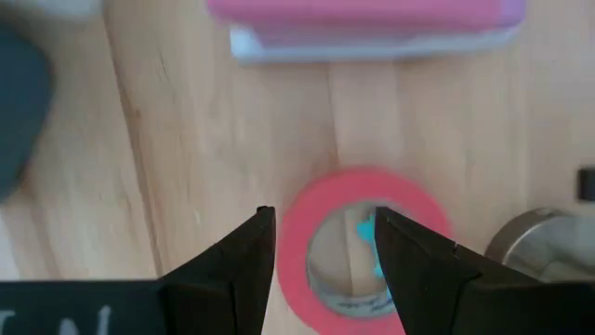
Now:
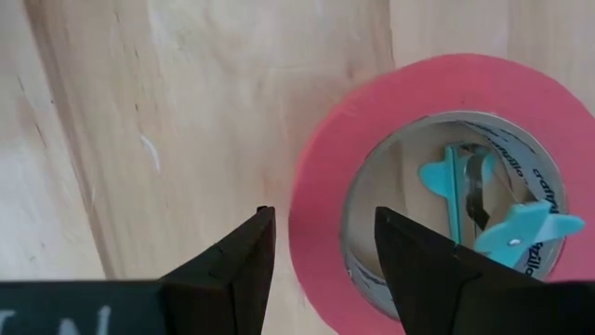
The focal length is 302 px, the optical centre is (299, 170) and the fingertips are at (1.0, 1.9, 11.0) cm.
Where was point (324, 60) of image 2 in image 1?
[300, 163]
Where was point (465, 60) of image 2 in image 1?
[376, 170]
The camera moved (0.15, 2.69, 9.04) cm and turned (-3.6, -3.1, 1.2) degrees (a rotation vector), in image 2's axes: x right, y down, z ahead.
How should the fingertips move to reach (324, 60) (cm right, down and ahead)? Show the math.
Match in image 1: (300, 163)
Lens distortion: small
Without the rotation = (300, 163) rotated by (3.6, 3.1, -1.2) degrees = (316, 144)
Disparity in y = 144 - 60 = 84 px
Pixels from centre = 144 - 170 = -26 px
Depth = (focal length · move down - pixels from centre · move ahead) / disparity = (302 · 2.69 - (-26) · 9.04) / 84 = (812.38 - (-235.04)) / 84 = 1047.42 / 84 = 12.5 cm
Right of the camera = (x - centre x) · depth / focal length = (324 - 299) · 12.5 / 302 = 1.0 cm
Down from the camera = (y - centre y) · depth / focal length = (60 - 170) · 12.5 / 302 = -4.6 cm
From the fingertips = (right, down, depth) - fingertips = (1.0, -4.6, 12.5) - (1.0, 1.9, 11.0) = (0.0, -6.5, 1.5) cm
Is that point where the fingertips would close? no
